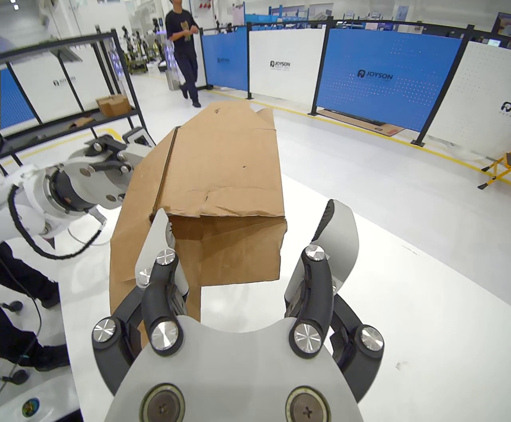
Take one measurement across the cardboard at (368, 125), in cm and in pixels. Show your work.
Physical span ≈ 109.6 cm
Edge pixels: (317, 113), (398, 132)
Apparent span = √((398 - 317)² + (132 - 113)²) = 83 px
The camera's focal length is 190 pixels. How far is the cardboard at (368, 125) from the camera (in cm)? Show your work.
Depth = focal length × physical span / apparent span = 190 × 109.6 / 83 = 250.9 cm
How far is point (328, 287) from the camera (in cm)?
7.2
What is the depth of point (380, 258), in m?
0.358
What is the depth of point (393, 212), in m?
1.355
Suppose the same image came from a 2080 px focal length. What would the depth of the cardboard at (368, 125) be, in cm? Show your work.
Depth = focal length × physical span / apparent span = 2080 × 109.6 / 83 = 2746.6 cm
